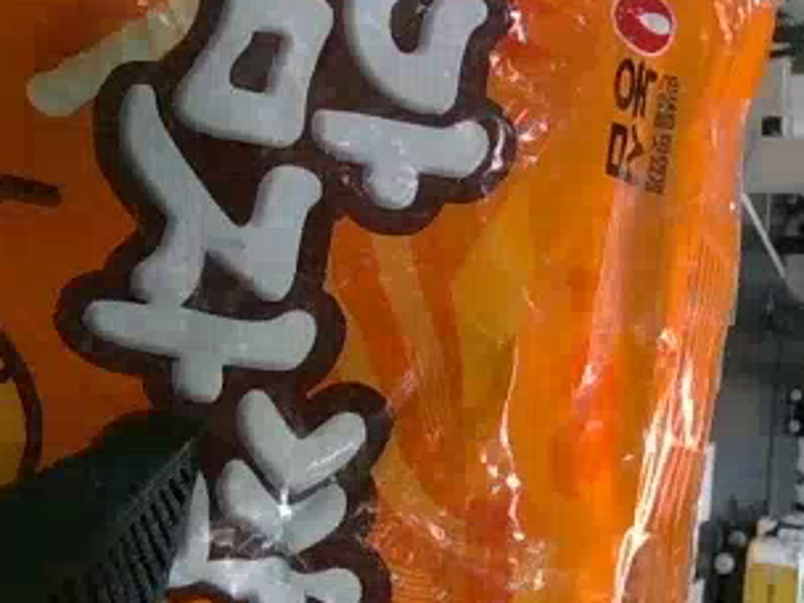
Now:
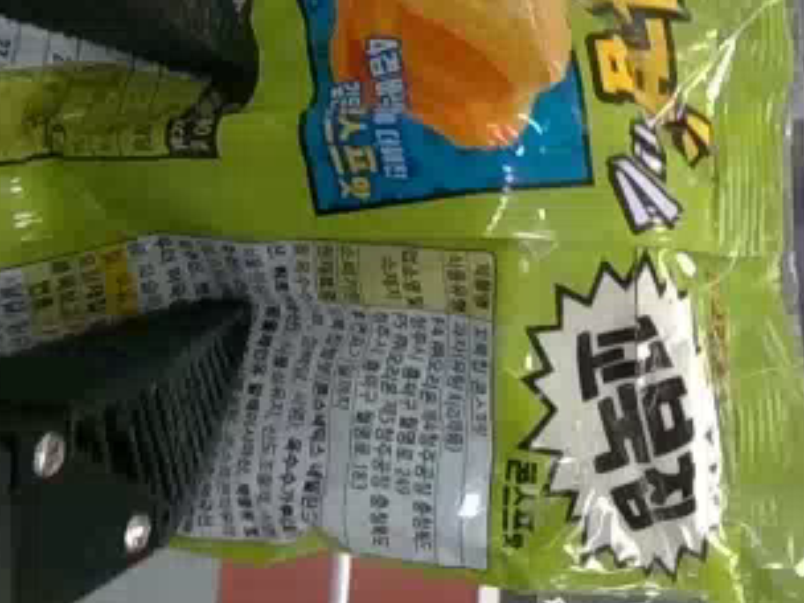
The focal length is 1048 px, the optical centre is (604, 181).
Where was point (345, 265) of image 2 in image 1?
moved
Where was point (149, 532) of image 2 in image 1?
on the gripper
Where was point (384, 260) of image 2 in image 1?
moved
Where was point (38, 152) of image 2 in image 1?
out of view
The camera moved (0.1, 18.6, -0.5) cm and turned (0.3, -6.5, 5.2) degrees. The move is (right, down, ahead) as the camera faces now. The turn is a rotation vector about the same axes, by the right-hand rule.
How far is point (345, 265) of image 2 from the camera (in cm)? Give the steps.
In image 1: it moved, so can't triangulate
Depth ≈ 15.7 cm
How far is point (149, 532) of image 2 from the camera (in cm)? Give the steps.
In image 1: it moves with the camera, so can't triangulate
Depth ≈ 14.3 cm
